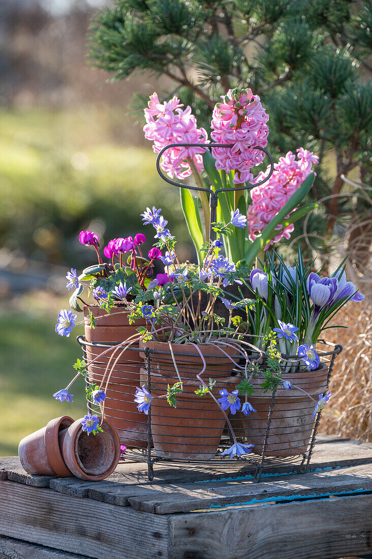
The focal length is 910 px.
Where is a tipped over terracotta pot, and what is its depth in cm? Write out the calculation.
Location: (45, 449)
Edge pixels: (35, 473), (63, 415)
Span in the image = √((63 - 35)² + (473 - 415)²) = 64 px
Physical span ≈ 7.5 cm
Depth = focal length × physical span / span in the image = 910 × 7.5 / 64 = 106.6 cm
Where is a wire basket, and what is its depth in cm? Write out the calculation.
Location: (203, 414)
Edge pixels: (86, 380), (316, 430)
Span in the image = √((316 - 86)² + (430 - 380)²) = 235 px
Physical span ≈ 28.0 cm
Depth = focal length × physical span / span in the image = 910 × 28.0 / 235 = 108.4 cm
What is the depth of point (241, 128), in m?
1.116
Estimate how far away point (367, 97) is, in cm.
137.3
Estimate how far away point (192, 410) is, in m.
1.046
